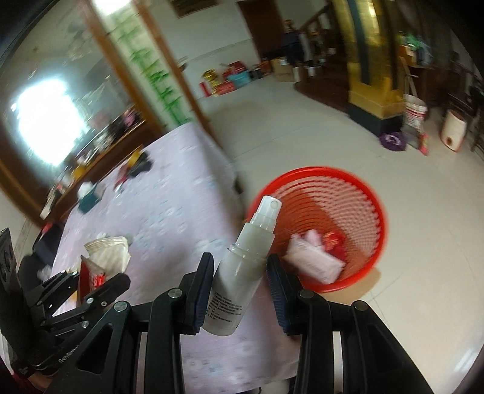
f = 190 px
The estimated width of the white spray bottle at (242,266) is 3 cm.
Depth comparison of the red wrapper at (334,239) and the white spray bottle at (242,266): the farther is the red wrapper.
The actual distance between the red wrapper at (334,239) and the pink-white pack at (314,264) is close to 7 cm.
The pink-white pack at (314,264) lies at roughly 32 cm from the camera.
